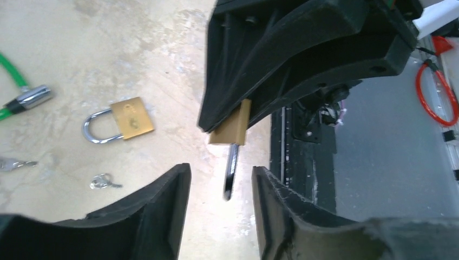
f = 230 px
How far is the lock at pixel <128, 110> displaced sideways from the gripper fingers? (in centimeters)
left 16.7

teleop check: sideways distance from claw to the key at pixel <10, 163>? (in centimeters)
left 30.3

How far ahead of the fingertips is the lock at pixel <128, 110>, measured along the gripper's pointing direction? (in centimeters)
20.4

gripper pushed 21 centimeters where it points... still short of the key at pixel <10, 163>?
No

